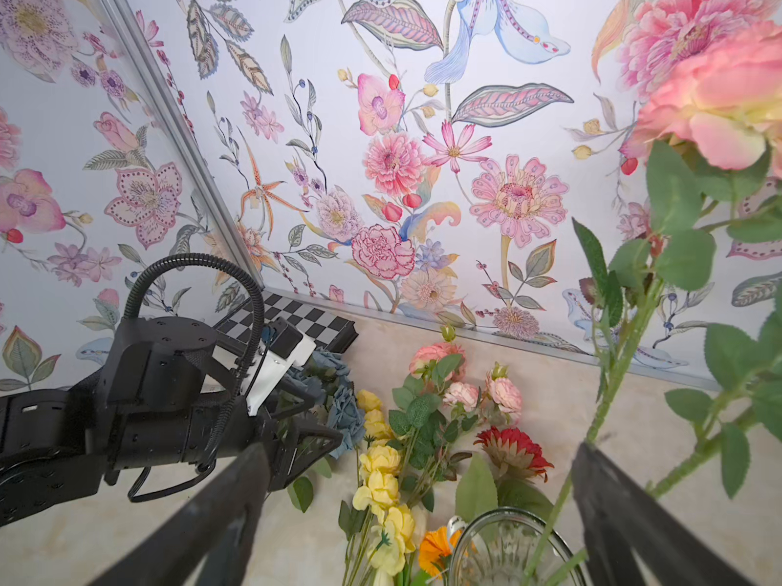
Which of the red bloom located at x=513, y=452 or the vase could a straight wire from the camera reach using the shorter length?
The vase.
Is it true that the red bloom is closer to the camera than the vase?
No.
